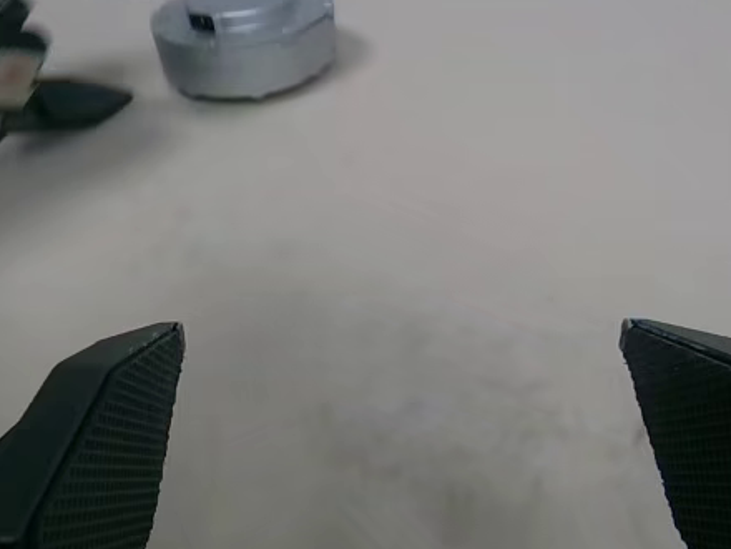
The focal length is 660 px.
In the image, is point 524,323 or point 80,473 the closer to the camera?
point 80,473

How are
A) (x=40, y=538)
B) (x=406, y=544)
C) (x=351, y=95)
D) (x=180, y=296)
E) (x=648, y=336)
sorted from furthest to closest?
(x=351, y=95)
(x=180, y=296)
(x=406, y=544)
(x=648, y=336)
(x=40, y=538)

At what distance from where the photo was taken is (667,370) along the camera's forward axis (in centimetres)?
9.2

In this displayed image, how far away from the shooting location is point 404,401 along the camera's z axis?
18.1 centimetres

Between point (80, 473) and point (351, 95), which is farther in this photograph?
point (351, 95)

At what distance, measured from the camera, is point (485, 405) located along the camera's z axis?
179mm

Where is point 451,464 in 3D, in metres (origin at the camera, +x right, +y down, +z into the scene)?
(0.021, 0.048, 0.167)

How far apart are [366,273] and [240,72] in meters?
0.135

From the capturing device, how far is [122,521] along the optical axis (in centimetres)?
7.3

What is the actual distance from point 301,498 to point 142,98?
0.231m

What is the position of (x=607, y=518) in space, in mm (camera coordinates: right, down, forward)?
(55, 56, 153)

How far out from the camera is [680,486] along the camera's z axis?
8.9 centimetres

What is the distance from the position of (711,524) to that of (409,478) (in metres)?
0.091

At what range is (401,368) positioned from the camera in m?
0.189

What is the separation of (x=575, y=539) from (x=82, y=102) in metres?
0.270

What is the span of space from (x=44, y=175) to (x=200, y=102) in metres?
0.081

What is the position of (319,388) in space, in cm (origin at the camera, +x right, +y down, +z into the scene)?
(-1.3, 3.2, 18.6)

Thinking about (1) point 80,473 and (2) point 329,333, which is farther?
(2) point 329,333

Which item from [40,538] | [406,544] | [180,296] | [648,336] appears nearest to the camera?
[40,538]

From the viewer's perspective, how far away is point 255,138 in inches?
11.14

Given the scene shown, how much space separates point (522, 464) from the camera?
0.166 meters

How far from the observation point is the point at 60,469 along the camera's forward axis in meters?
0.061

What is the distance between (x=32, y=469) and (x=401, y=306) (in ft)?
0.498
